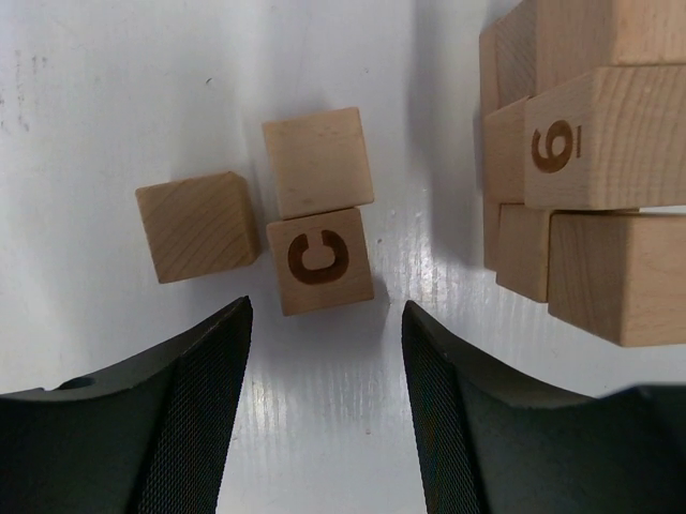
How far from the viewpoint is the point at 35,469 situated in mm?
53

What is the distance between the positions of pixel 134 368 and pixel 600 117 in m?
0.112

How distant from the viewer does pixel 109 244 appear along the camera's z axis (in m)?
0.152

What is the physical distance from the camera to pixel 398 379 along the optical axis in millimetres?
170

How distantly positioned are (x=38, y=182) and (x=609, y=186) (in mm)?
175

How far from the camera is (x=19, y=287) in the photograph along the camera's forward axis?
5.96 inches

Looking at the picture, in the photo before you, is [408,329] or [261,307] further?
[261,307]

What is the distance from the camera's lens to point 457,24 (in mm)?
152

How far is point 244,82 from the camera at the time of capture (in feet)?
0.487

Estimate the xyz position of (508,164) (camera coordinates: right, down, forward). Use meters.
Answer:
(0.053, -0.030, 0.132)

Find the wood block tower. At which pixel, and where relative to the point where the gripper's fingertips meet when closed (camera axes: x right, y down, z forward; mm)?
(584, 181), offset (60, -35, -56)

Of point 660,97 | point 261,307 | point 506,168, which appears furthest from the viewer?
point 261,307

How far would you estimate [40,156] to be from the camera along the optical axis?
0.479 ft

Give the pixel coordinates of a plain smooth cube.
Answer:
[317,160]

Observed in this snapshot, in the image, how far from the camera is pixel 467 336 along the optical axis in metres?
0.170

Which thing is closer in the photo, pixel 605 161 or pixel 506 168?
pixel 605 161

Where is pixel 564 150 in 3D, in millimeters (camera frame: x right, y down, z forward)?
(54, -26, 100)

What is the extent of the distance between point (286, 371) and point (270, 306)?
2.7 centimetres
